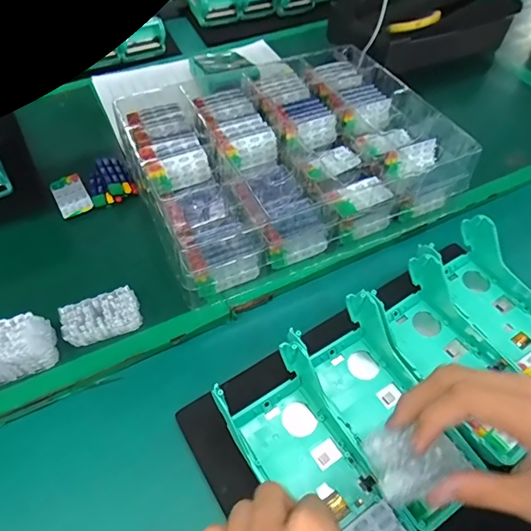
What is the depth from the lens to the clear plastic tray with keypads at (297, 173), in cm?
51.5
